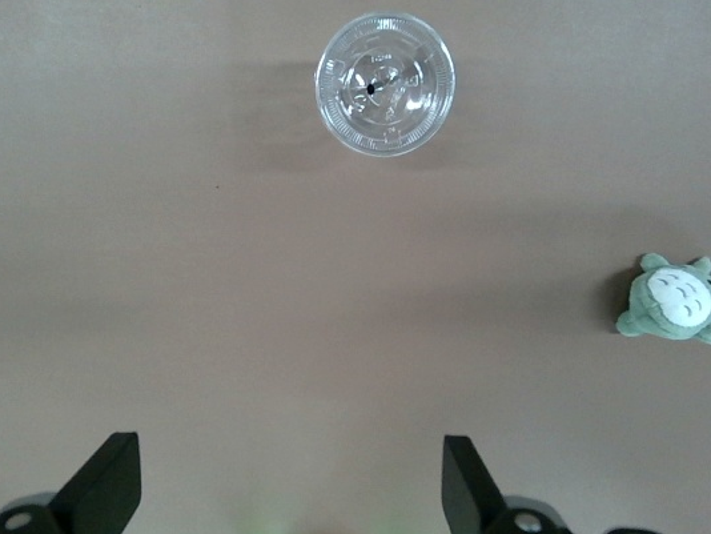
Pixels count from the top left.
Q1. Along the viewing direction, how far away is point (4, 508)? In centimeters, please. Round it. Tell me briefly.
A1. The distance from the camera to point (4, 508) is 63 centimeters.

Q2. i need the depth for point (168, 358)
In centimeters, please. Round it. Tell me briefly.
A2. The camera is separated from point (168, 358) by 58 centimeters.

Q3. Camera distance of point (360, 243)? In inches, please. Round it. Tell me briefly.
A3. Relative to the camera, point (360, 243) sits at a depth of 22 inches.

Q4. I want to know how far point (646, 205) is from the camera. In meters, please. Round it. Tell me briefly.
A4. The z-distance from the camera to point (646, 205) is 0.56 meters.

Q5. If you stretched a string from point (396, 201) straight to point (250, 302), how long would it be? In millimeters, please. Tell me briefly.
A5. A string stretched from point (396, 201) to point (250, 302) would measure 191 millimeters.

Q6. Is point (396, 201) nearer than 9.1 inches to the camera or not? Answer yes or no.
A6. no

